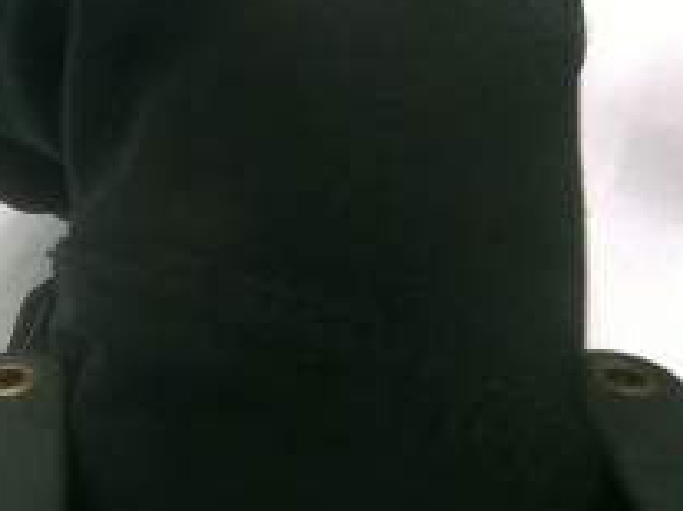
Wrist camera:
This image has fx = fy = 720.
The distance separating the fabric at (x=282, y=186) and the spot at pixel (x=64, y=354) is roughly 3 cm.
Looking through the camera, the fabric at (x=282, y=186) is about 7 cm away.
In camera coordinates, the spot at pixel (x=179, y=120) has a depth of 7 cm.
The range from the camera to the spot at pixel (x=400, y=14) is 7 cm.
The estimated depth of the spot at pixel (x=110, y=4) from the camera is 7 cm.
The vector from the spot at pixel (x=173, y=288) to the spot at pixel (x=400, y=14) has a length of 3 cm.
